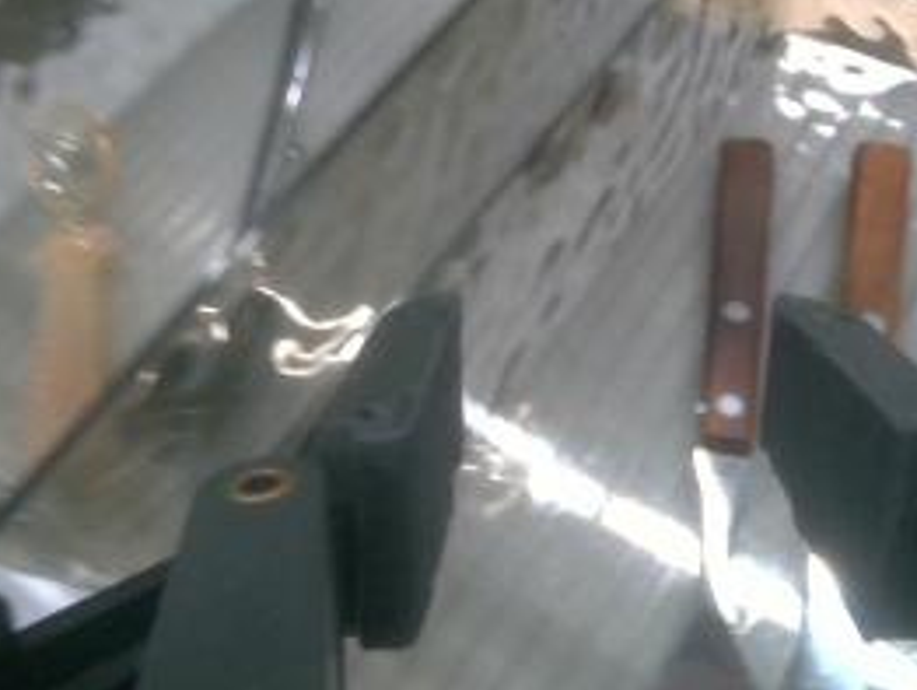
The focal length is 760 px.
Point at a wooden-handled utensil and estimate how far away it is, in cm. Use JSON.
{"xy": [68, 330], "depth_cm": 22.0}
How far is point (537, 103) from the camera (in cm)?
22.7
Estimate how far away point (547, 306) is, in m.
0.20
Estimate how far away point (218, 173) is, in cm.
25.6
